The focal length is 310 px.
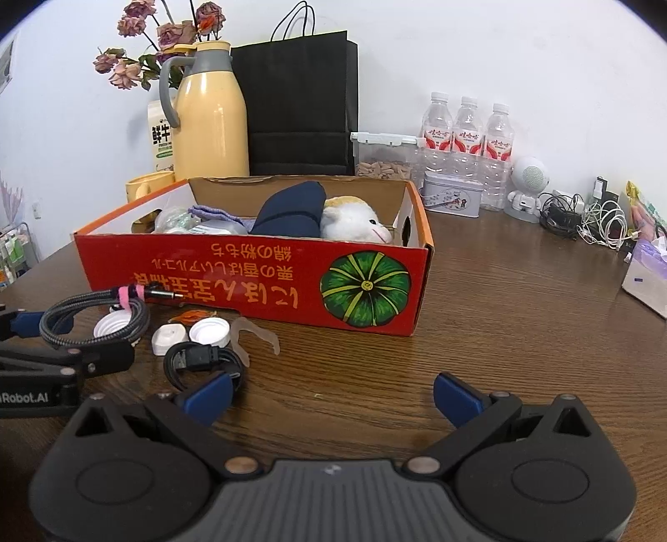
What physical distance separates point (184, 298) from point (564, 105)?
761mm

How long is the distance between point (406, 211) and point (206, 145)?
340mm

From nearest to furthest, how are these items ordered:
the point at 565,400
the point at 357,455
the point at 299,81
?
the point at 565,400 → the point at 357,455 → the point at 299,81

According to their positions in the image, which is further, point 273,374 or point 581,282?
point 581,282

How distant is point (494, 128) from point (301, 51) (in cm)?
39.5

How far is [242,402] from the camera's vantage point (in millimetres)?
168

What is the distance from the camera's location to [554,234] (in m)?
0.470

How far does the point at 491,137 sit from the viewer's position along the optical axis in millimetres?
481

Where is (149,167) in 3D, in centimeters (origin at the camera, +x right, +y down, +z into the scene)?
(-54.5, -39.3, 73.7)

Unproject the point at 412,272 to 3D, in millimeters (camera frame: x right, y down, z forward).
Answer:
(49, -18, 190)

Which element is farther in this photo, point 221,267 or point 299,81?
point 299,81

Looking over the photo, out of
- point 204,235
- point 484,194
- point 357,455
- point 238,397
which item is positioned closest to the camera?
point 357,455

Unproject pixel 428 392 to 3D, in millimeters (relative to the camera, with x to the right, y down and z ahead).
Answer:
(58, 56, 177)

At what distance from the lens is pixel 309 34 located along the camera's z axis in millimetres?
482

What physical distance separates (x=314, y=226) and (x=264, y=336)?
3.90 inches

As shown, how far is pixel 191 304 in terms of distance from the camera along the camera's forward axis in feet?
0.788

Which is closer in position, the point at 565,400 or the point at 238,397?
the point at 565,400

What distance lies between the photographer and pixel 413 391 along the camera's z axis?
0.178 meters

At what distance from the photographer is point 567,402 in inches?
2.84

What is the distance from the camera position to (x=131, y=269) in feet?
0.750

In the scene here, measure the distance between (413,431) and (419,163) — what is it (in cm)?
48.8

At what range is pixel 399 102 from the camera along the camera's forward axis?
1.741ft

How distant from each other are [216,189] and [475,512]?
1.522ft
